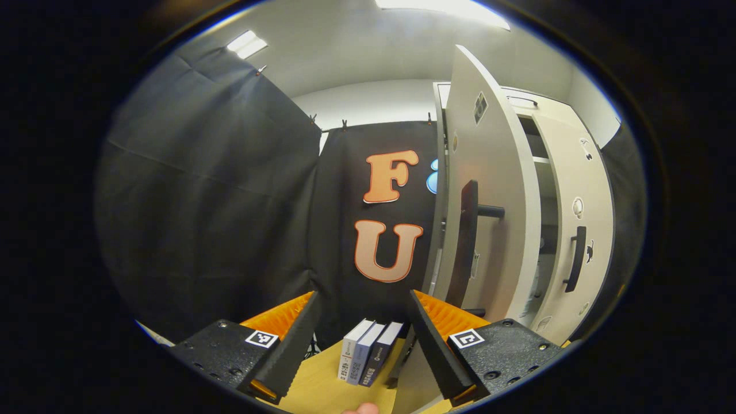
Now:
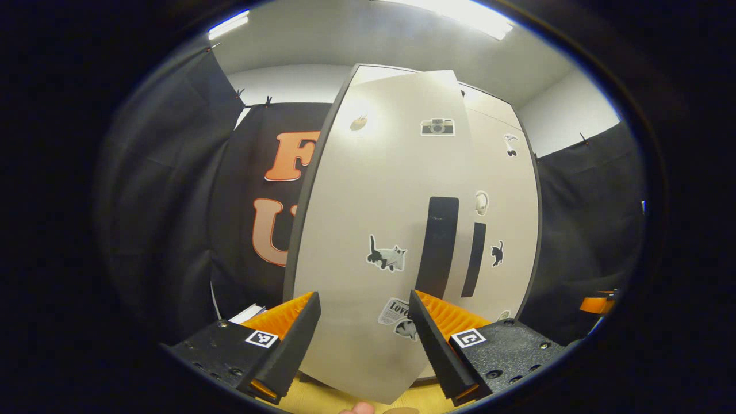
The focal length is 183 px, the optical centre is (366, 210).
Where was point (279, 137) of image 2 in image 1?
[369, 159]
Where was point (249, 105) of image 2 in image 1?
[326, 130]
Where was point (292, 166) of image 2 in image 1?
[389, 187]
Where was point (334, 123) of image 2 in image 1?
[449, 148]
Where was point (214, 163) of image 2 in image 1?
[307, 188]
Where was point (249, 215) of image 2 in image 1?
[350, 236]
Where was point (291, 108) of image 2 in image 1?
[371, 130]
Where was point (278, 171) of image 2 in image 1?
[376, 193]
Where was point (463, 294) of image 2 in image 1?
[562, 292]
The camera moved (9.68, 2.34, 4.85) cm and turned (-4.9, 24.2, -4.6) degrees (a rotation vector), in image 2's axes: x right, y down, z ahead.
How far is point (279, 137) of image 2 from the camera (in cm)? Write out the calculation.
In image 1: (369, 159)
Lens distortion: too large to triangulate
Estimated depth ≈ 76.8 cm
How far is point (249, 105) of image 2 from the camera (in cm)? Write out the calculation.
In image 1: (326, 130)
Lens distortion: too large to triangulate
Estimated depth ≈ 78.4 cm
